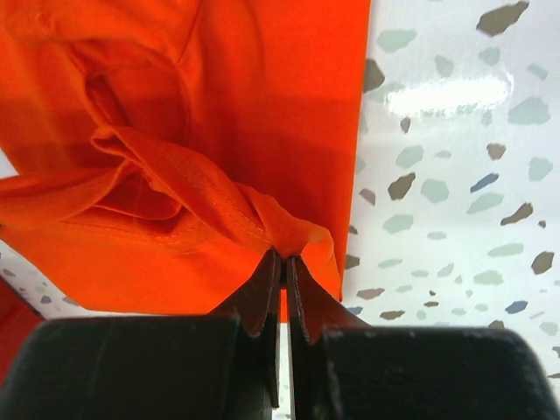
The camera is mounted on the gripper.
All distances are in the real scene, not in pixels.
Input: Distance of the spot at (63, 145) relative to the spot at (24, 192)? A rough figure will do.
Output: 0.05 m.
Input: what depth is the spot at (424, 207) at
A rough figure will do.
Output: 0.21 m.
Input: Determine whether the spot at (406, 314) is positioned farther from the camera than the spot at (63, 145). Reply YES or NO.
Output: YES.
Input: How far back from the spot at (24, 192) is the spot at (428, 261) along the optical axis? A rough figure will do.
Output: 0.07 m.
Input: Please report the distance between the lens and the spot at (28, 70). A rough figure will do.
Output: 0.18 m.
Input: The spot at (179, 304) — depth? A rough figure will do.
Output: 0.25 m.
